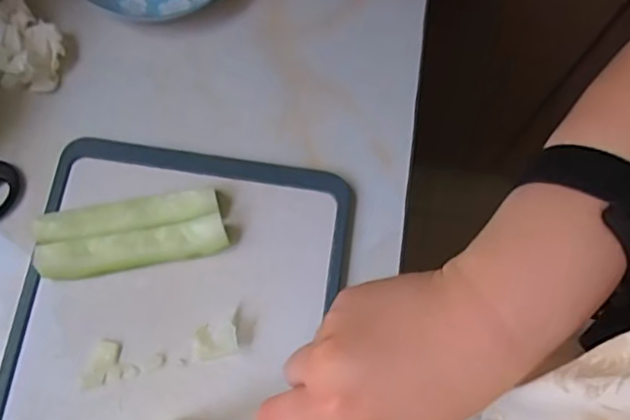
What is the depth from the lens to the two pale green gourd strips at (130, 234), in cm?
53.0
